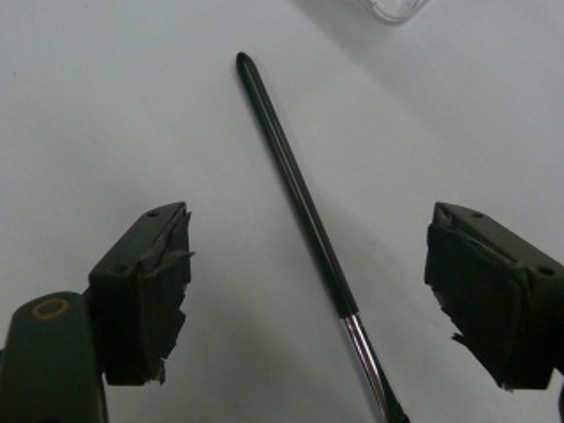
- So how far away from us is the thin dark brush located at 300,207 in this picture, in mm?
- The camera is 139 mm from the thin dark brush located at 300,207.
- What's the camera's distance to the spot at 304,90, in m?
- 0.144 m or so.
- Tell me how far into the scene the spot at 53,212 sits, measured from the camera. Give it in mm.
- It's 139 mm away.
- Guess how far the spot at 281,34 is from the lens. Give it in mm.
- 145 mm or so.
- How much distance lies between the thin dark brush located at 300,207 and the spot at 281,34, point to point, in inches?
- It's about 2.6 in.
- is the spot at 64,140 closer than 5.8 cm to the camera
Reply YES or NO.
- NO
